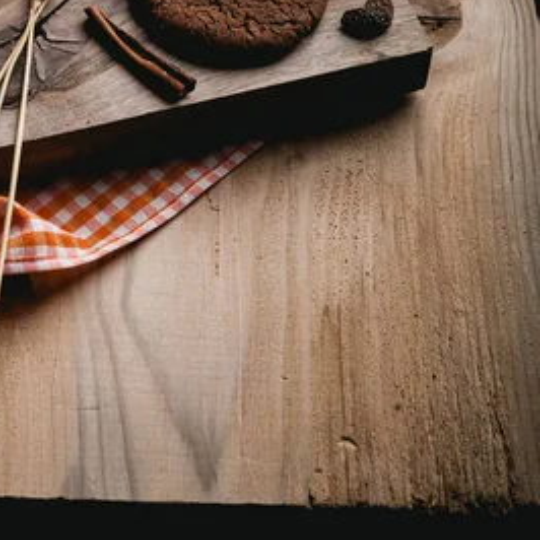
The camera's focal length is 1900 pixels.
lens-to-point 411,98 distance (mm) = 801
the wooden cutting board camera distance (mm) = 758
estimated depth of the cinnamon stick (mm) = 761
